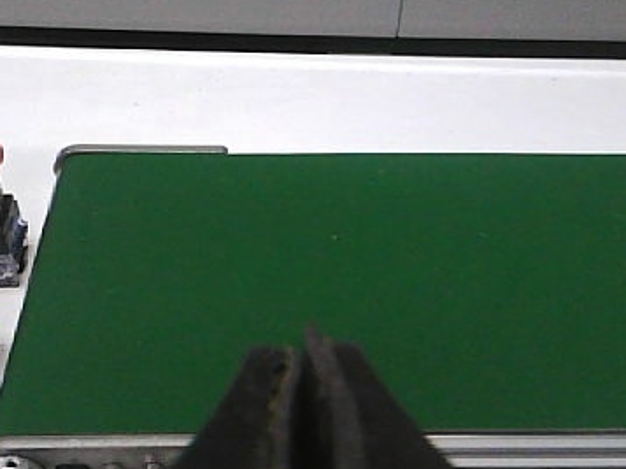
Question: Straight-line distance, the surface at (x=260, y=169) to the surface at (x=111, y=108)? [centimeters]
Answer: 17.6 cm

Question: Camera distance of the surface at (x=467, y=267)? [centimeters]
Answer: 35.9 cm

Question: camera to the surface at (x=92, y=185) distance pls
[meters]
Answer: 0.385 m

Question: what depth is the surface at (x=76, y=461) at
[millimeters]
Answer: 296 mm

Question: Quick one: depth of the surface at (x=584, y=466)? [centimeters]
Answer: 31.8 cm

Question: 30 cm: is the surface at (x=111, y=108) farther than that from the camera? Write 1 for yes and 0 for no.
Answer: 1

